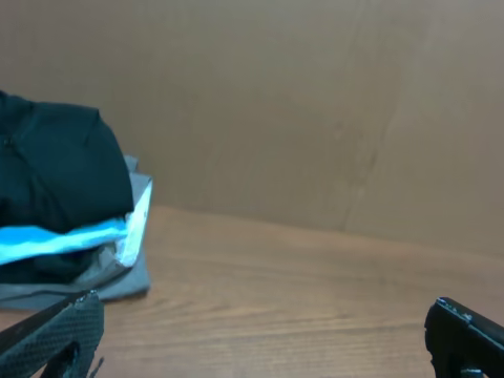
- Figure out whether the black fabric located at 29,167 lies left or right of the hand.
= left
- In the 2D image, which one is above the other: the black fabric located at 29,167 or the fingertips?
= the black fabric located at 29,167
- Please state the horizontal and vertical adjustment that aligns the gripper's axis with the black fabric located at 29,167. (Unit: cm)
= 24 to the left; 6 down
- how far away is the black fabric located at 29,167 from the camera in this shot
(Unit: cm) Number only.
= 35
